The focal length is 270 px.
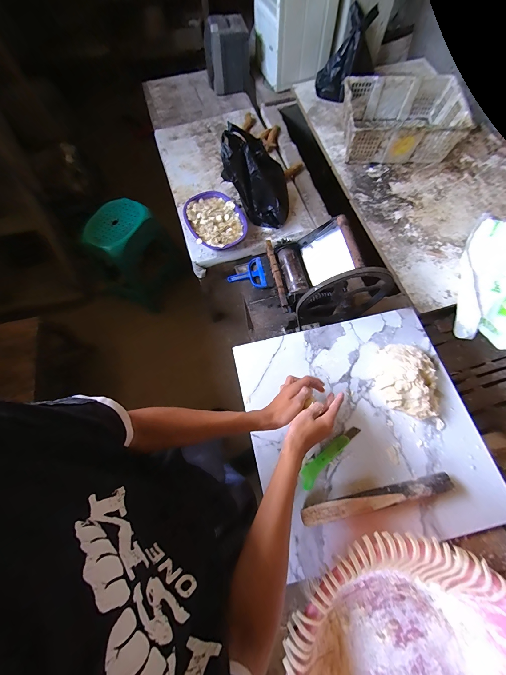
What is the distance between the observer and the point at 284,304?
73.7cm

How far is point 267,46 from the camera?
1.37 metres

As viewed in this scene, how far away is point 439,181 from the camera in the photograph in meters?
1.18

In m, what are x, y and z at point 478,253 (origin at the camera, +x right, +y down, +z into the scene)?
(0.787, -0.294, 0.932)

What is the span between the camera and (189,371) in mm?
1903

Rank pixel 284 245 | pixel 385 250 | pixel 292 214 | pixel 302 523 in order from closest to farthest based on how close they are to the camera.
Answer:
pixel 302 523
pixel 284 245
pixel 385 250
pixel 292 214

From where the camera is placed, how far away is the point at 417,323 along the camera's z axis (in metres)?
0.71

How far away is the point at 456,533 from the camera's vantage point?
53.3 centimetres

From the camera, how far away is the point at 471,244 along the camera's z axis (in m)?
0.95

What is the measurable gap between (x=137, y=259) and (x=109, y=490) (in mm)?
1540

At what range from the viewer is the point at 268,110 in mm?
1507

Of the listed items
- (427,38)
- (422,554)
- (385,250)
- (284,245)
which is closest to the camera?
(422,554)

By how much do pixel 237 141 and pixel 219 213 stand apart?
0.26 m

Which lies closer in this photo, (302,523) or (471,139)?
(302,523)

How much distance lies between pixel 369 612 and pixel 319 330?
1.876 feet

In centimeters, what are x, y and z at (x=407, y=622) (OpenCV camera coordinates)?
(28.0, 51.8, 48.6)

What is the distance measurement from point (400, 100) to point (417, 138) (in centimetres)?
31.7

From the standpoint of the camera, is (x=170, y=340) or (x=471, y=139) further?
(x=170, y=340)

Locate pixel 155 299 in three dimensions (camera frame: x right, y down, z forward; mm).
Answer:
(-647, -249, 1770)

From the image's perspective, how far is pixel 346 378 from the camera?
655 mm

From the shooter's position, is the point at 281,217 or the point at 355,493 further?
the point at 281,217

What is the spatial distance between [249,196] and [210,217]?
176 mm

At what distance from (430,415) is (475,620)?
0.34 meters
